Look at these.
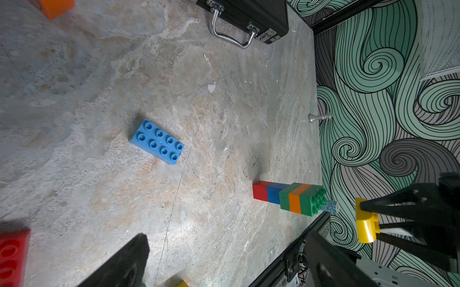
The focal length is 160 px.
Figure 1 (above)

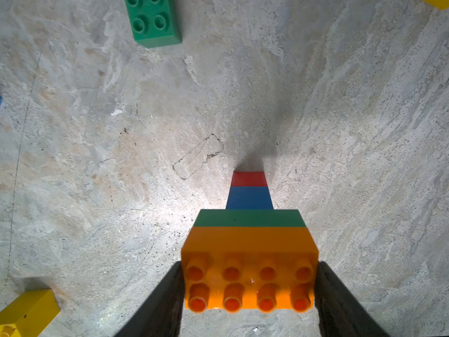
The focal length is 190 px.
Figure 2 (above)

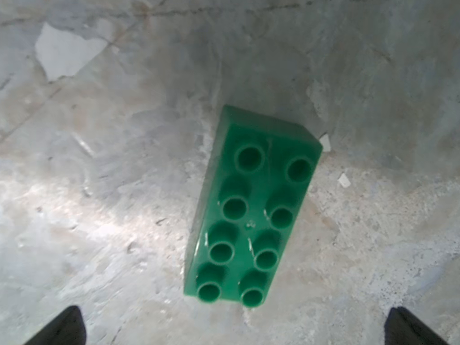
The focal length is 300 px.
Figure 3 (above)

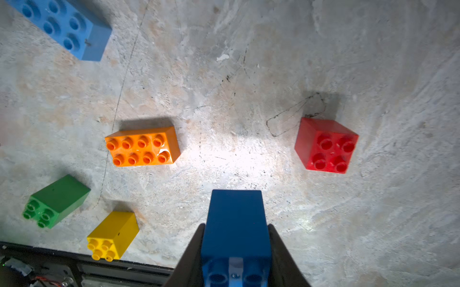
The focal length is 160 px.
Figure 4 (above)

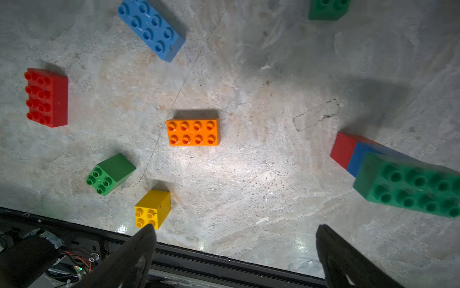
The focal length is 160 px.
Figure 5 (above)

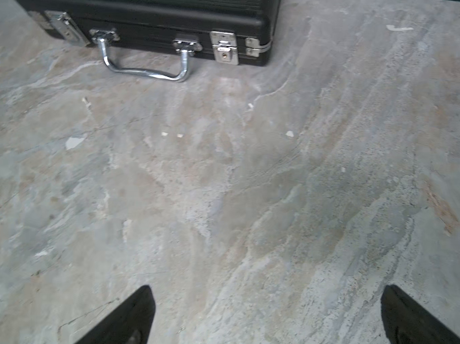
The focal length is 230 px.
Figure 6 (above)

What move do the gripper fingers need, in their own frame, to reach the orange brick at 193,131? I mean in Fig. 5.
52 mm left, 9 mm up, 122 mm forward

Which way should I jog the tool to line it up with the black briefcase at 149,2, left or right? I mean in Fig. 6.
left

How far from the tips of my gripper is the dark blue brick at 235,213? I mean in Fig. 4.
approx. 16 mm

